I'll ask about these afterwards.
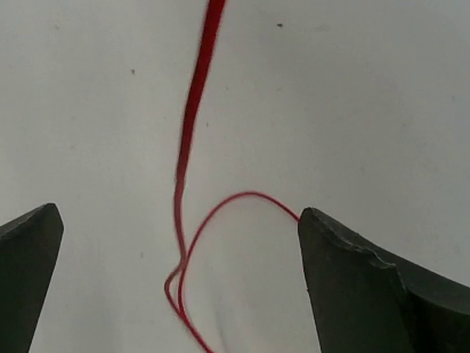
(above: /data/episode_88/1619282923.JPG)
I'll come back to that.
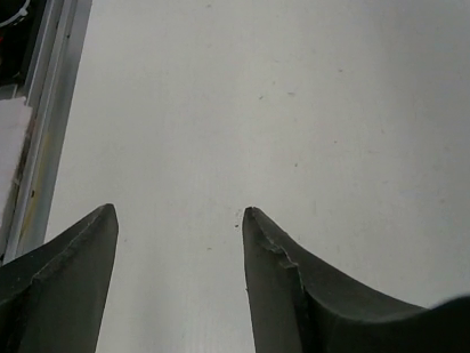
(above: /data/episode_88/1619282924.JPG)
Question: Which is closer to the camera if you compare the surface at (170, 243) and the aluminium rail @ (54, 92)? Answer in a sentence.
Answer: I'd say the surface at (170, 243).

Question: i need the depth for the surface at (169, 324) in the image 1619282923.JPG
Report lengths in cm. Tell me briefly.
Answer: Roughly 34.2 centimeters.

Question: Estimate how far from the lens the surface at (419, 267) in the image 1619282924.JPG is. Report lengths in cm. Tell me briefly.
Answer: Roughly 28.6 centimeters from the viewpoint.

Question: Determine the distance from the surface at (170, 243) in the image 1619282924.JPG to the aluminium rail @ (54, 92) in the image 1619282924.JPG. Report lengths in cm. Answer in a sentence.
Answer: I get 21.2 centimeters.

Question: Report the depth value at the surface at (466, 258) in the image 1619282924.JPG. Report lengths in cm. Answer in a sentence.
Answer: It's roughly 28.4 centimeters from the lens.

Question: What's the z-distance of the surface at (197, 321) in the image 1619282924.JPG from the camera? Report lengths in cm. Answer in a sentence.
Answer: The surface at (197, 321) in the image 1619282924.JPG sits about 29.2 centimeters away.

